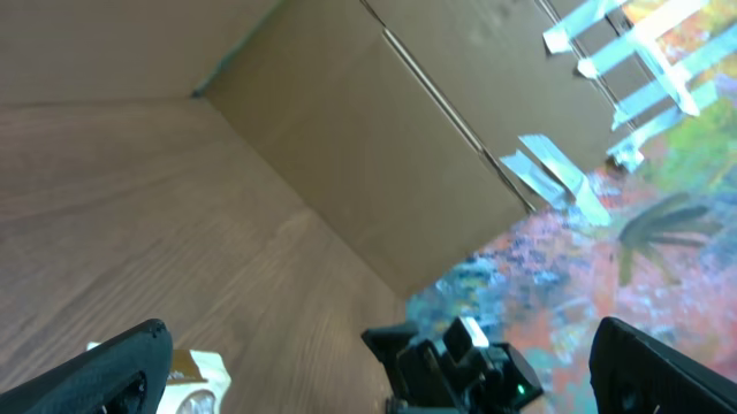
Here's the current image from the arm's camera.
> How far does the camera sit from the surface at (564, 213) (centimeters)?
I'd estimate 100.4 centimeters.
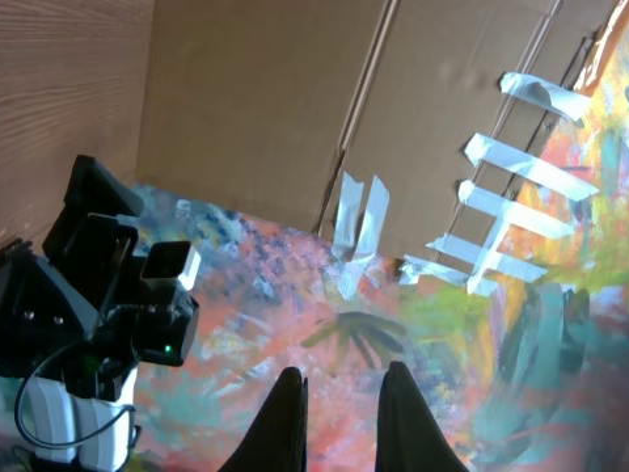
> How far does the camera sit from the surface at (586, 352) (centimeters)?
I'd estimate 119.9 centimeters.
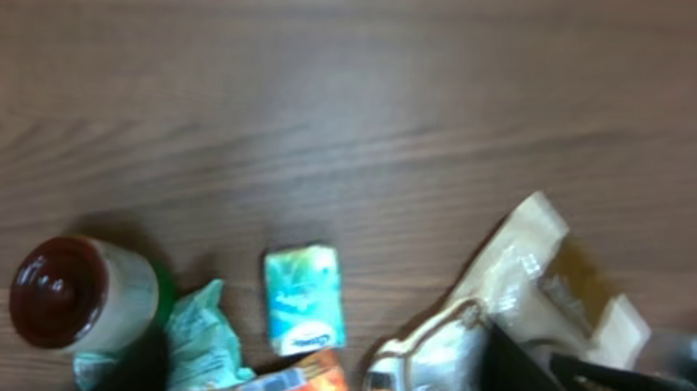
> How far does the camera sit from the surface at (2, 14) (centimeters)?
I'd estimate 33.9 centimeters.
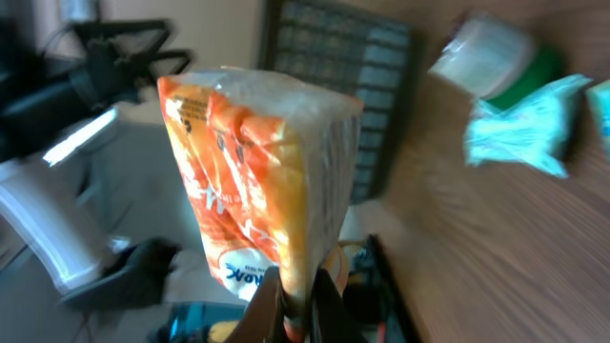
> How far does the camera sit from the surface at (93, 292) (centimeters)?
I'd estimate 40.1 centimeters.
